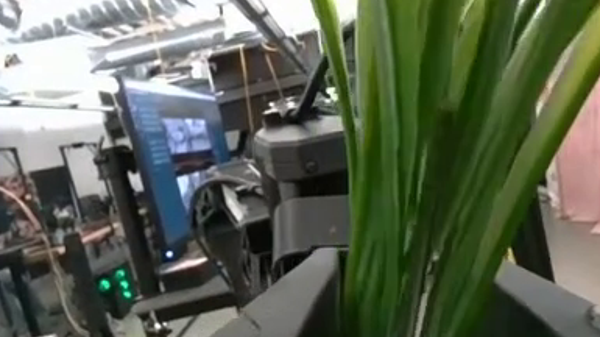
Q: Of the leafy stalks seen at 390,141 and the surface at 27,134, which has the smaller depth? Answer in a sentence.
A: The nearer one is the leafy stalks seen at 390,141.
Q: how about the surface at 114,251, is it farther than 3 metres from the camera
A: Yes.
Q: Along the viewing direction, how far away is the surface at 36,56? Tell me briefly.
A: About 5.23 metres from the camera.
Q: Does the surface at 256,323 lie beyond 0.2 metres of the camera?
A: No.
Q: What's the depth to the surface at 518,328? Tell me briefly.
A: 0.08 metres.
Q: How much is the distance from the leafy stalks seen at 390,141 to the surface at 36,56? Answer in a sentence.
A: They're about 5.83 metres apart.
